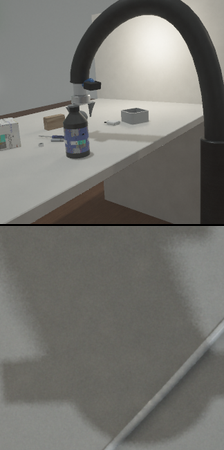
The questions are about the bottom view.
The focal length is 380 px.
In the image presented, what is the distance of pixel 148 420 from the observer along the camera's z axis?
0.180 m

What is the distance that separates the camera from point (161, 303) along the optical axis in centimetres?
16.6

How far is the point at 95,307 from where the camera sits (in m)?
0.171

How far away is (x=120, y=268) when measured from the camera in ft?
0.542

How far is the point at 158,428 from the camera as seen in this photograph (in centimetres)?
18.0

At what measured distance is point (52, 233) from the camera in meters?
0.166

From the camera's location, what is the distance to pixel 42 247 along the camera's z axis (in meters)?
0.168

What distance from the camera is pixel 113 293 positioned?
168 mm

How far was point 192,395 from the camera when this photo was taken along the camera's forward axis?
0.174m
